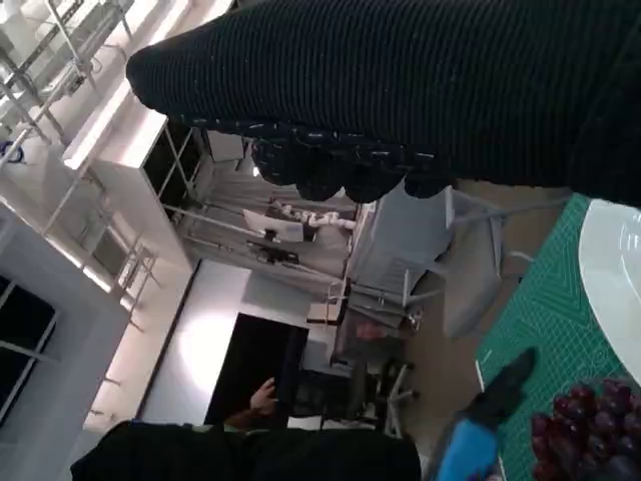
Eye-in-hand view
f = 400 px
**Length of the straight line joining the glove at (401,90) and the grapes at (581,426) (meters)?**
0.372

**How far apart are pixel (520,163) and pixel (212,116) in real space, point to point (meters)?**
0.060

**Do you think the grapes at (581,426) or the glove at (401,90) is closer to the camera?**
glove

